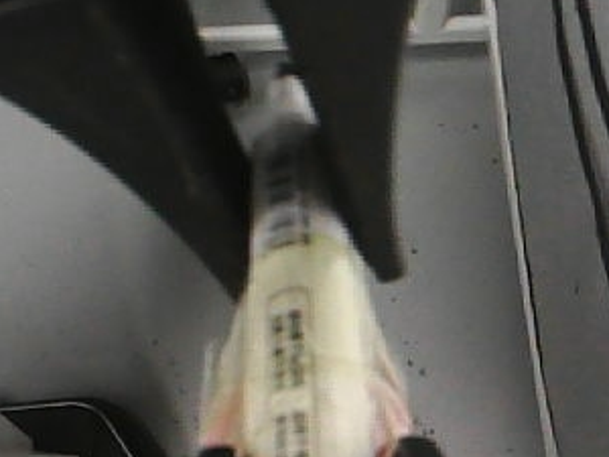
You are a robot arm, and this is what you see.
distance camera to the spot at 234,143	6.0 inches
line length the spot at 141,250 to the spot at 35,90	42.1 inches
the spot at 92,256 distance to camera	46.0 inches
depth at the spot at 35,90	4.6 inches
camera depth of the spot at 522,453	42.0 inches
